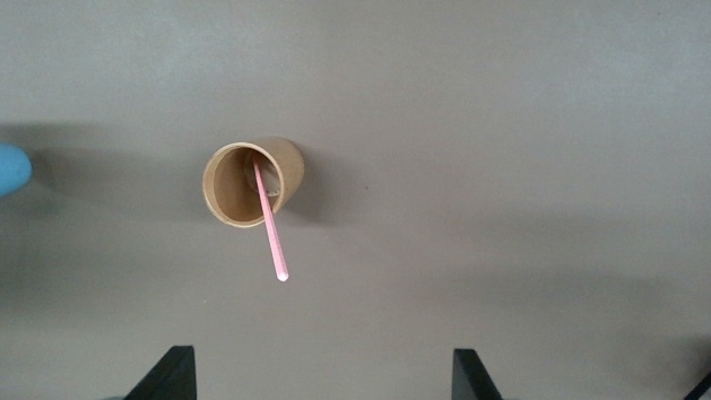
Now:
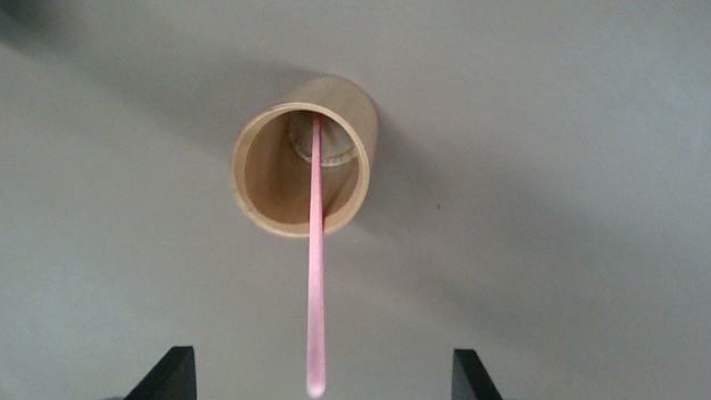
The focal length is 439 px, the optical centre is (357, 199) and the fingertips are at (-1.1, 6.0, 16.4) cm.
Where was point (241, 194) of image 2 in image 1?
[215, 210]
